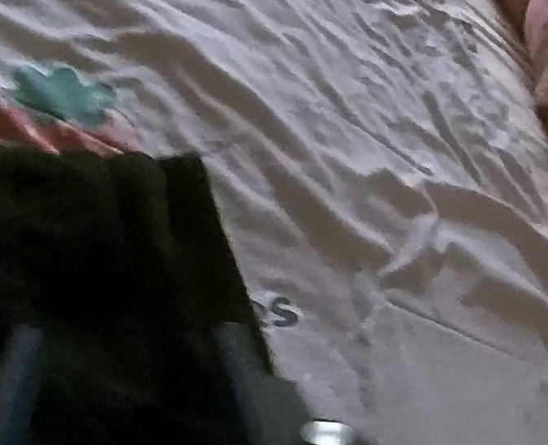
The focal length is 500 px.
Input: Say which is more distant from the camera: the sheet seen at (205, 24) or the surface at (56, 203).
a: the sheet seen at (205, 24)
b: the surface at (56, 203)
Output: a
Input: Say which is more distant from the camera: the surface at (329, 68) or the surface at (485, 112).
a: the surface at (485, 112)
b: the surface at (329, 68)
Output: a
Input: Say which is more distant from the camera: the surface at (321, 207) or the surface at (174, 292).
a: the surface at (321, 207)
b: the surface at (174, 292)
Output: a
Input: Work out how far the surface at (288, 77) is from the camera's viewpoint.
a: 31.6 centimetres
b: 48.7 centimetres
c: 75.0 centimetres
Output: a
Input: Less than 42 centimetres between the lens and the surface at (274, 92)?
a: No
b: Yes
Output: b
